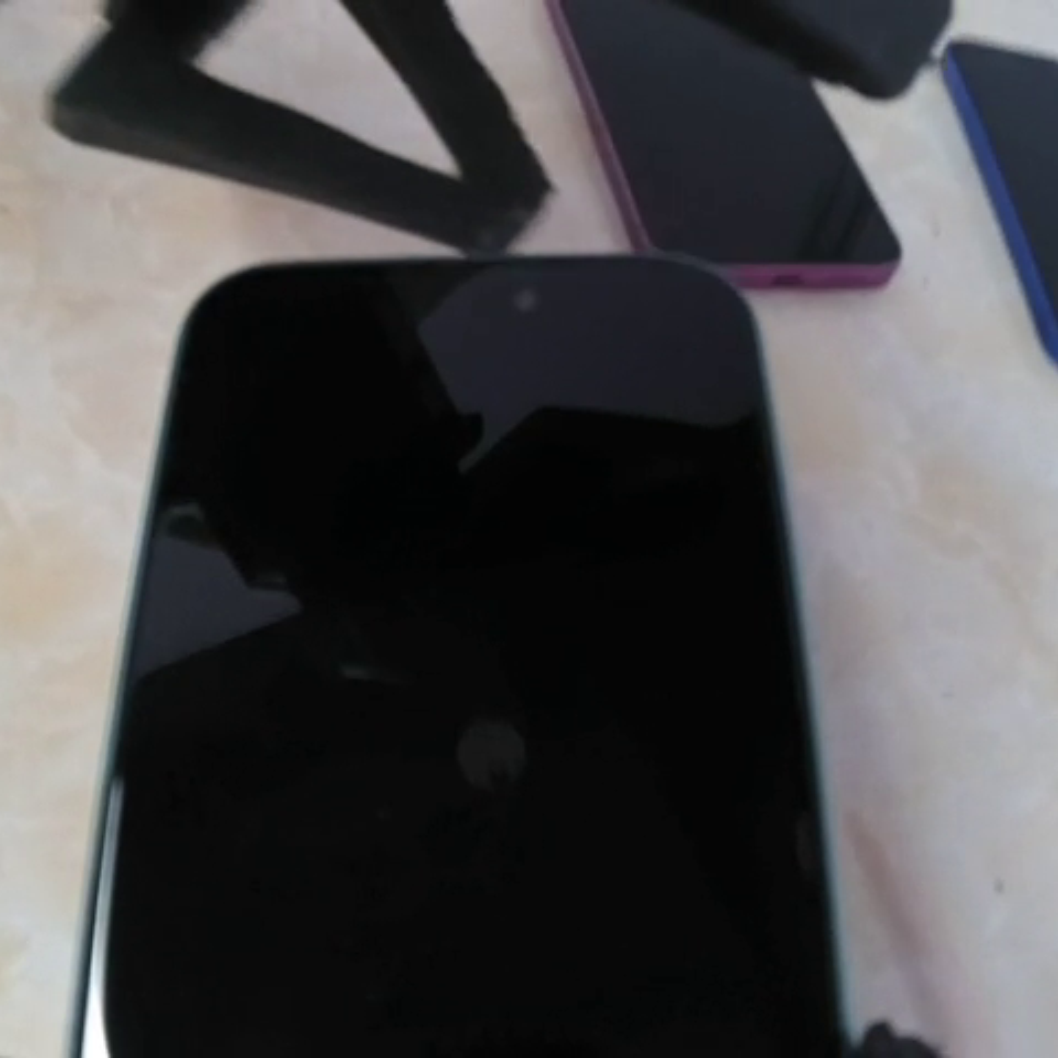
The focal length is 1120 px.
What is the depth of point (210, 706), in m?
0.109
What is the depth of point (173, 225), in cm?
26.2
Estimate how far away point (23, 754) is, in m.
0.186
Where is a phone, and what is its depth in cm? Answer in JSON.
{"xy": [463, 781], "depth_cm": 10.4}
